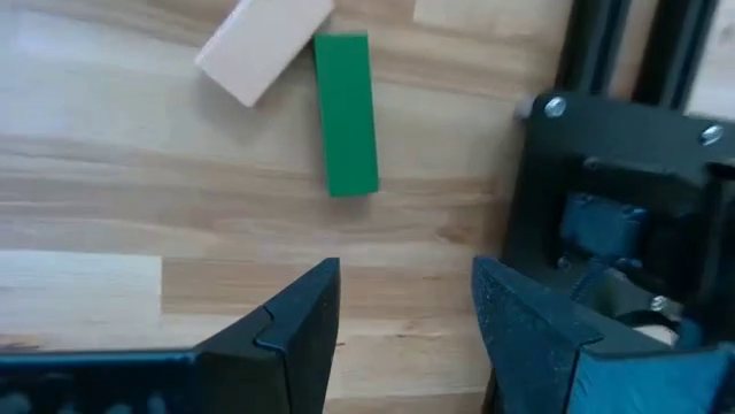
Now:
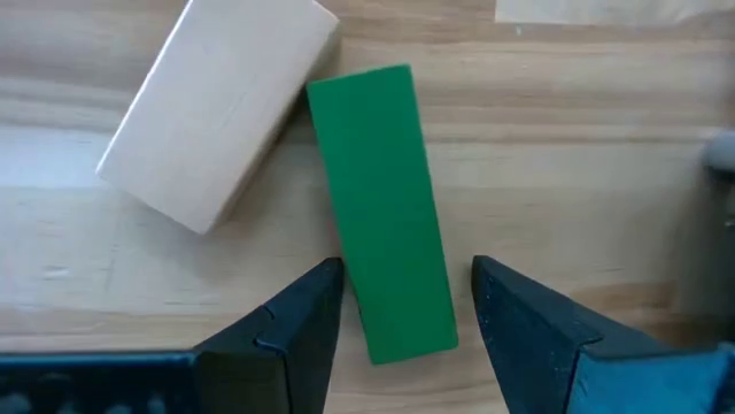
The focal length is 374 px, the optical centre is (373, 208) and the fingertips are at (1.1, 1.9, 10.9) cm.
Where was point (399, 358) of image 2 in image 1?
[346, 194]
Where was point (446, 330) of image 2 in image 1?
[373, 181]
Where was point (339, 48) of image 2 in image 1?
[331, 19]
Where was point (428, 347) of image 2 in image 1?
[362, 190]
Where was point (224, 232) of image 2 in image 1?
[253, 112]
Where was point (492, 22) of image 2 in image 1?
[411, 20]
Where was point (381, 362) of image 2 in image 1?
[336, 195]
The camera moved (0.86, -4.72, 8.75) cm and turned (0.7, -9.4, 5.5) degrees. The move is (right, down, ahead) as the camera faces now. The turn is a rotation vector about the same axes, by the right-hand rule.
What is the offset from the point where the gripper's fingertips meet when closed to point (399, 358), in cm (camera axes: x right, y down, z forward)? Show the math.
Same point in image 1: (346, 194)
Lens distortion: small
Without the rotation = (346, 194) rotated by (-0.7, 9.4, -5.5) degrees = (406, 198)
Parallax in y = 198 - 358 = -160 px
Pixels from centre = 198 - 208 = -10 px
Depth = (focal length * move down - pixels from centre * move ahead) / parallax = (374 * (-4.72) - (-10) * 8.75) / (-160) = (-1765.28 - (-87.5)) / (-160) = -1677.78 / (-160) = 10.5 cm
Right of the camera = (x - centre x) * depth / focal length = (399 - 373) * 10.5 / 374 = 0.7 cm
Down from the camera = (y - centre y) * depth / focal length = (358 - 208) * 10.5 / 374 = 4.2 cm
From the fingertips = (right, down, depth) - fingertips = (0.7, 4.2, 10.5) - (1.1, 1.9, 10.9) = (-0.4, 2.3, -0.4) cm
Between the fingers? no
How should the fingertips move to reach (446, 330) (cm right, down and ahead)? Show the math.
Same point in image 1: (373, 181)
Lens distortion: small
Without the rotation = (373, 181) rotated by (-0.7, 9.4, -5.5) degrees = (432, 182)
Parallax in y = 182 - 330 = -148 px
Pixels from centre = 182 - 208 = -26 px
Depth = (focal length * move down - pixels from centre * move ahead) / parallax = (374 * (-4.72) - (-26) * 8.75) / (-148) = (-1765.28 - (-227.5)) / (-148) = -1537.78 / (-148) = 10.4 cm
Right of the camera = (x - centre x) * depth / focal length = (446 - 373) * 10.4 / 374 = 2.0 cm
Down from the camera = (y - centre y) * depth / focal length = (330 - 208) * 10.4 / 374 = 3.4 cm
From the fingertips = (right, down, depth) - fingertips = (2.0, 3.4, 10.4) - (1.1, 1.9, 10.9) = (0.9, 1.5, -0.5) cm
Between the fingers? maybe
